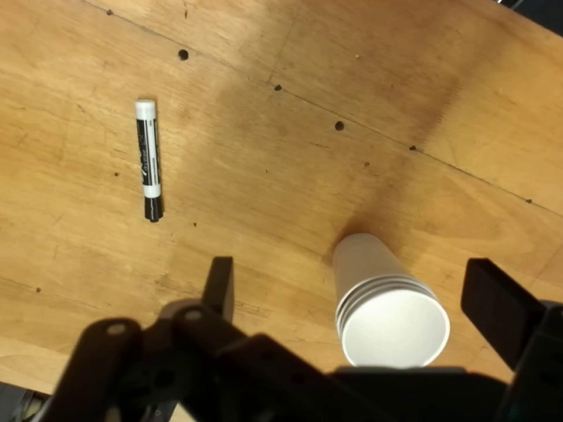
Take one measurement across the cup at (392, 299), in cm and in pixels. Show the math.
True size ≈ 7.9 cm
Edge pixels: (337, 302), (436, 298)
Apparent size = √((436 − 337)² + (302 − 298)²) = 99 px
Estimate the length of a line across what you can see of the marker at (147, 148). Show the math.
True size ≈ 11.9 cm
Edge pixels: (144, 100), (153, 221)
Apparent size = √((153 − 144)² + (221 − 100)²) = 121 px
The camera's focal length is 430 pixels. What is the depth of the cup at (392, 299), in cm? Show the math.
Distance = focal length × true size / apparent size = 430 × 7.9 / 99 = 34.3 cm
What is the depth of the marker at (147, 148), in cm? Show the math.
Distance = focal length × true size / apparent size = 430 × 11.9 / 121 = 42.3 cm
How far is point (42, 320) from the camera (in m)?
0.49
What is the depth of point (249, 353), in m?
0.09
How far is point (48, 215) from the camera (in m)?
0.44
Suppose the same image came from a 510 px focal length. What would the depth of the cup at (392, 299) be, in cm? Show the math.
Distance = focal length × true size / apparent size = 510 × 7.9 / 99 = 40.7 cm
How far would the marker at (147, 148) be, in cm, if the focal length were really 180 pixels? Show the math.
Distance = focal length × true size / apparent size = 180 × 11.9 / 121 = 17.7 cm
